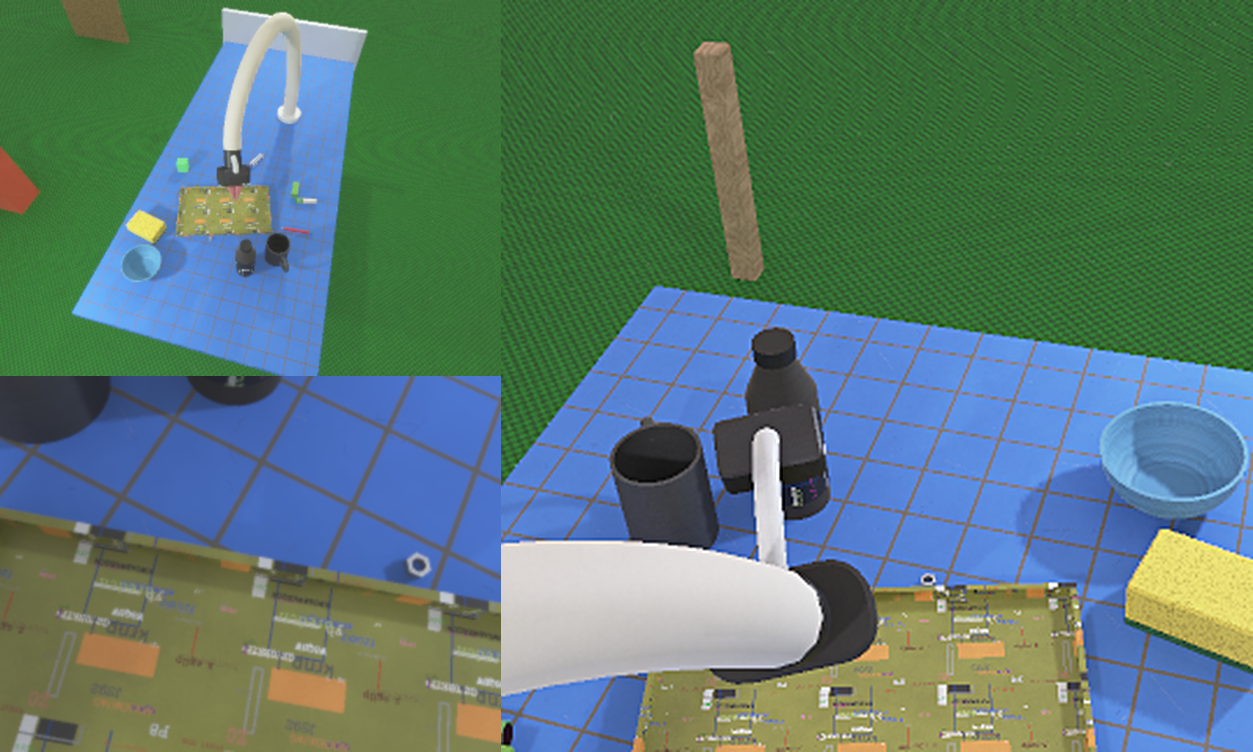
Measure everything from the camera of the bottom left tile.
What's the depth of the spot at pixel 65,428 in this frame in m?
0.204
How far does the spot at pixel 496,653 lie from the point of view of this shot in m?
0.195
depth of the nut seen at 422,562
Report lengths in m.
0.204
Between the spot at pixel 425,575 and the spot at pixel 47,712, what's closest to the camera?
spot at pixel 47,712
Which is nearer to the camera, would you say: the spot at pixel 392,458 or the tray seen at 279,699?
tray seen at 279,699
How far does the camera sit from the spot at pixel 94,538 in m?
0.188
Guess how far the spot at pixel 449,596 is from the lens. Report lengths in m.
0.190
